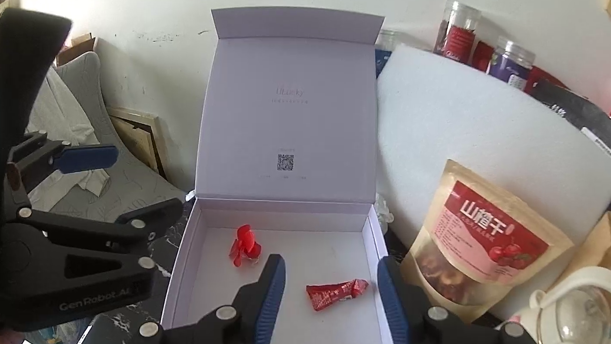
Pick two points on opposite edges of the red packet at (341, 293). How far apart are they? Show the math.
Real size: about 6.1 cm
Edge pixels: (309, 298), (364, 291)
Size in pixels = sqrt((364 - 309)^2 + (298 - 291)^2) = 55 px
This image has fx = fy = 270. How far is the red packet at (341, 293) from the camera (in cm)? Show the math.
Depth = focal length * real size / size in pixels = 270 * 6.1 / 55 = 29.9 cm
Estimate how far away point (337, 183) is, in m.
0.321
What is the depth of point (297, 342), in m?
0.245
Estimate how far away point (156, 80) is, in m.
0.618
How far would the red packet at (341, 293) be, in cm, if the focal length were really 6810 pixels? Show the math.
Depth = focal length * real size / size in pixels = 6810 * 6.1 / 55 = 755.3 cm
